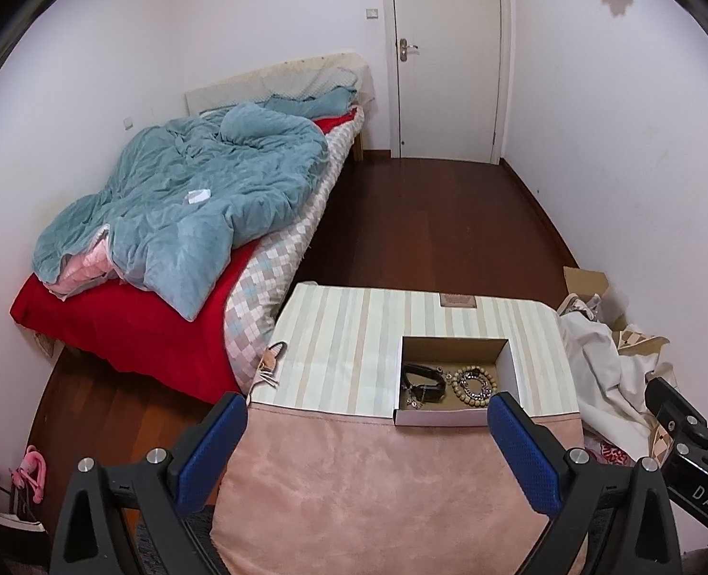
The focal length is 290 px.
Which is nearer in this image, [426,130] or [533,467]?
[533,467]

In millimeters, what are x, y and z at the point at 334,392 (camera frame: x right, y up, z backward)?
(-32, -170, -452)

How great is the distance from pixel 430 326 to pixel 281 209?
0.477 m

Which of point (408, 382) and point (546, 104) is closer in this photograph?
point (408, 382)

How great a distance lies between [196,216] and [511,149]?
229.9cm

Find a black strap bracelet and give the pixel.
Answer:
[422,375]

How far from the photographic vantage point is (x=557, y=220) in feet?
4.360

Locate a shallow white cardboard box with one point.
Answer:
(515, 365)

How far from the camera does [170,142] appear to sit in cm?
145.6

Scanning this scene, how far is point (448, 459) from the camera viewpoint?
0.353 meters

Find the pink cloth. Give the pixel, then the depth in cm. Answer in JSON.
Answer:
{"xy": [363, 484], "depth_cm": 34.1}

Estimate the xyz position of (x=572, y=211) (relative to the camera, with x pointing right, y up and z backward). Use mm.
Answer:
(1108, 414, -1154)

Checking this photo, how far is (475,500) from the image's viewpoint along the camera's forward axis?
0.988 feet

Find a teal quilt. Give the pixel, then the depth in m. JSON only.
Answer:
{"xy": [187, 208], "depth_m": 0.646}

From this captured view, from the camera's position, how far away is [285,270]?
0.706 m

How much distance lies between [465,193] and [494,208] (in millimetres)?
234

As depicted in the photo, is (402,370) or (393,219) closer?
(402,370)

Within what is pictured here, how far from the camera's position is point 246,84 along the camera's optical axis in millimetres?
1867

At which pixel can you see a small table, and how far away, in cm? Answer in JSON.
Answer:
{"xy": [344, 337], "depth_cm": 52.8}

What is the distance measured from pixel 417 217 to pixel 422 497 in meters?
1.487

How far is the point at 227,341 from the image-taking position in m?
0.553

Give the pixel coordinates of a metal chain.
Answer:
[473,386]

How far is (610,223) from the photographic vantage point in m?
0.841
